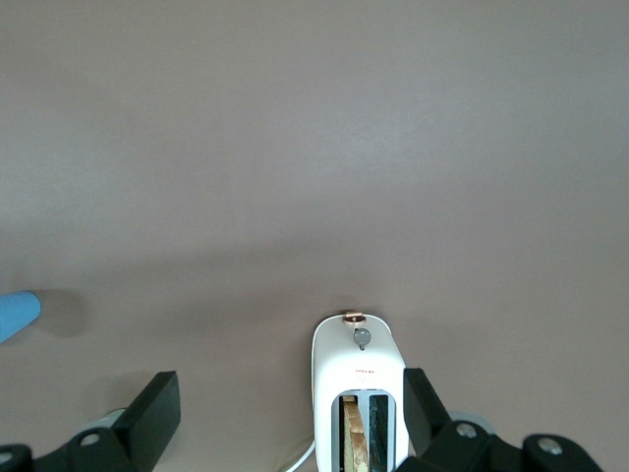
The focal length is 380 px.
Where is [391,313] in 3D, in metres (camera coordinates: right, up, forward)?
(0.130, -0.132, 0.662)

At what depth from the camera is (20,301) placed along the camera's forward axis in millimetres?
615

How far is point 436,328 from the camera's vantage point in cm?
66.6

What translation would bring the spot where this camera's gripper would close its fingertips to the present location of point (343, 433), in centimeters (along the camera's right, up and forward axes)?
(4.7, -21.1, 36.0)

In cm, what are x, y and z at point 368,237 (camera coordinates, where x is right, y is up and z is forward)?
(8.6, 0.0, 64.3)

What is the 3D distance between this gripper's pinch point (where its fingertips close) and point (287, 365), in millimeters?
541

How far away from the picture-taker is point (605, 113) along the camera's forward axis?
2.009 ft

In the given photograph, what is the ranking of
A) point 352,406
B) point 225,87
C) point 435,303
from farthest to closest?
1. point 435,303
2. point 225,87
3. point 352,406

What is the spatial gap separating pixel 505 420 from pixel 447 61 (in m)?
0.637

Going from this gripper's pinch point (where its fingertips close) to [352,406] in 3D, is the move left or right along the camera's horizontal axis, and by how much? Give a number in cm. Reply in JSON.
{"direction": "right", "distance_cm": 5.9}

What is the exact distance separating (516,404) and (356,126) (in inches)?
22.59

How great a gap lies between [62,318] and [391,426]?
583 millimetres

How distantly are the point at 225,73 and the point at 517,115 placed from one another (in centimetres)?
47.7

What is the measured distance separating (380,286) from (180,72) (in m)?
0.483

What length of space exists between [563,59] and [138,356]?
873 millimetres

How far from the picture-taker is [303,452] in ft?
2.299

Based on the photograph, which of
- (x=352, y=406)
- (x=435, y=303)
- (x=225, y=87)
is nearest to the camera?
(x=352, y=406)

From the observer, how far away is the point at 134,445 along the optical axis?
115mm

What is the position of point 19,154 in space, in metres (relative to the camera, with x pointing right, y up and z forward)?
(-0.494, 0.137, 0.625)

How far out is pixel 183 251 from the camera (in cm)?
64.8

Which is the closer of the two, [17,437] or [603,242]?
[603,242]

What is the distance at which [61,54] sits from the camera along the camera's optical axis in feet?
1.980

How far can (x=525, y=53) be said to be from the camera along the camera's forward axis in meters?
0.601

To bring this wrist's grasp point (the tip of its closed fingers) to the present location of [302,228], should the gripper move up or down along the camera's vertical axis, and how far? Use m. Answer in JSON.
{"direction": "up", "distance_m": 0.075}

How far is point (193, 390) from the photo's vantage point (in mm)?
685

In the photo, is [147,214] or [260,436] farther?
[260,436]

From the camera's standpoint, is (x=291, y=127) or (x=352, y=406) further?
(x=291, y=127)
